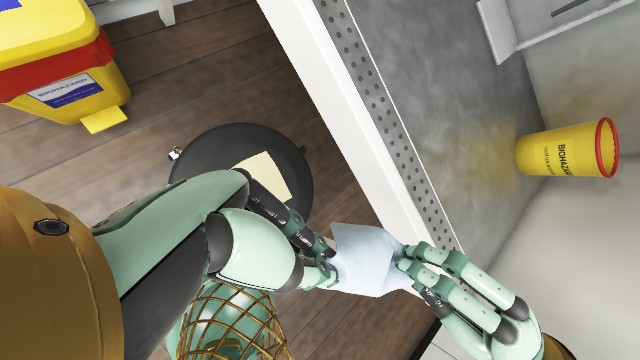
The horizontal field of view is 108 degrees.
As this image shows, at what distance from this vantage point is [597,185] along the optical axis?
0.595 m

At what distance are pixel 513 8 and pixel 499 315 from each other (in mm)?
824

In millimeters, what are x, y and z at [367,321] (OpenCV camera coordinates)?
(286, 851, 1408)

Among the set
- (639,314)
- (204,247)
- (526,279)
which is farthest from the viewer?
(526,279)

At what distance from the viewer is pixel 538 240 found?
551mm

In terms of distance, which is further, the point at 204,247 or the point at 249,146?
the point at 249,146

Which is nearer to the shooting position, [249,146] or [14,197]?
[14,197]

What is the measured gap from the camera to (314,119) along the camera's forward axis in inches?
50.05

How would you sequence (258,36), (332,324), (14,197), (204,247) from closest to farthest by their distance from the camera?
(14,197), (204,247), (258,36), (332,324)

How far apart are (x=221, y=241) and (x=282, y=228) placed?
59 mm

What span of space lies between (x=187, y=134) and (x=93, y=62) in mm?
441

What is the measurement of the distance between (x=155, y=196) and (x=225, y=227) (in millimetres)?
22

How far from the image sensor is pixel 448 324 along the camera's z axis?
0.613 ft

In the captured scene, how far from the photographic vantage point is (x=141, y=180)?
916mm

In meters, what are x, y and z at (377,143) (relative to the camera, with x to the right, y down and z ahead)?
(0.101, -0.064, 0.411)

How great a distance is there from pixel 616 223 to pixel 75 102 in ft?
4.630

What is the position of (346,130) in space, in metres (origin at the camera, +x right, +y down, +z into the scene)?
(0.049, -0.092, 0.433)

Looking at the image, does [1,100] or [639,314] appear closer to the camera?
[639,314]

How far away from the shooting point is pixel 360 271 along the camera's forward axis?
157mm

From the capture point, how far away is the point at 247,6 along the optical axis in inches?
44.03

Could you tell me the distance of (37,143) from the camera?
0.788 m

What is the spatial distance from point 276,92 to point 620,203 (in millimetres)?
1210

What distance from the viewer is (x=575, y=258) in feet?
1.566
